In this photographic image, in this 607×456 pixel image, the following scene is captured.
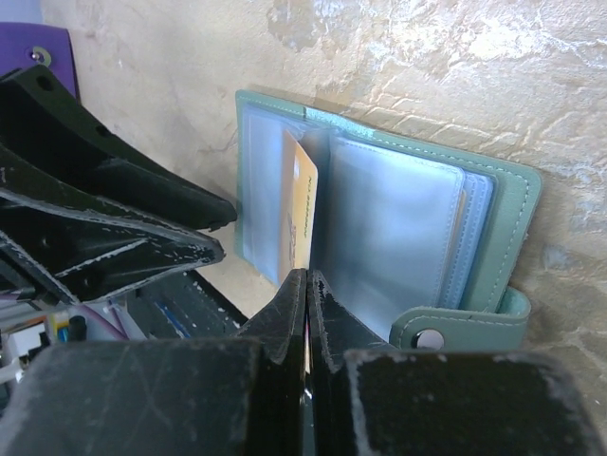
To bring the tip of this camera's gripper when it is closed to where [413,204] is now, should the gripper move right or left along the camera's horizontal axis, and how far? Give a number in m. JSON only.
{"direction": "right", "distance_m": 0.039}

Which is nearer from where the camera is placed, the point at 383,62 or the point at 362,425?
the point at 362,425

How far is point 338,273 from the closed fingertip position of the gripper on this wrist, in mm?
28

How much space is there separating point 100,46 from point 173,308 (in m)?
0.27

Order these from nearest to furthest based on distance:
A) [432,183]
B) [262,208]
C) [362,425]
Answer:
[362,425]
[432,183]
[262,208]

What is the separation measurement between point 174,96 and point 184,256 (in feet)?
0.48

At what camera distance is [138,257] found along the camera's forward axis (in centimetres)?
19.0

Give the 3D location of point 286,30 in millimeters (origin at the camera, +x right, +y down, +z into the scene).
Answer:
(-12, -97, 178)

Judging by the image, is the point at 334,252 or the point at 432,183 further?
the point at 334,252

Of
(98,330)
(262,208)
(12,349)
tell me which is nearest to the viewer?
(262,208)

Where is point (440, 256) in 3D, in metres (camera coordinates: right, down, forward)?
(0.046, 0.008, 0.132)

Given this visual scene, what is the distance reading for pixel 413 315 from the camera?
111mm

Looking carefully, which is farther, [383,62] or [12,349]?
[12,349]

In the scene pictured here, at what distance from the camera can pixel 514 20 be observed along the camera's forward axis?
4.34 inches

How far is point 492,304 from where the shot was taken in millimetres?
126

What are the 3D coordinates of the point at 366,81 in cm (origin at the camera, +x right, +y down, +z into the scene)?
(2.3, -6.2, 15.2)

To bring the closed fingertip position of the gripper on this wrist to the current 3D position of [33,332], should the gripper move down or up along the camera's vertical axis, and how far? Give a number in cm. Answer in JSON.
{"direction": "down", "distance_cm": 36.3}

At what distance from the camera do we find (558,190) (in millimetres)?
111

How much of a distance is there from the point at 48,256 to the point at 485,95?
0.20 metres

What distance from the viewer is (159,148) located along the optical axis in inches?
12.16

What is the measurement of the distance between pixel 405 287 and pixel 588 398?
0.218 ft

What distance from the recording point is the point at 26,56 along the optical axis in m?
0.40

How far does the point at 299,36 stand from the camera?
0.568ft

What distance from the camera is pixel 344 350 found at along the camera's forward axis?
0.242ft

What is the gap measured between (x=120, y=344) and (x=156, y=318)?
0.38 metres

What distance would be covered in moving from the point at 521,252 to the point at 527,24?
0.07 m

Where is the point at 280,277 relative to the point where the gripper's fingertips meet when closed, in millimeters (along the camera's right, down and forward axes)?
(-16, 7, 58)
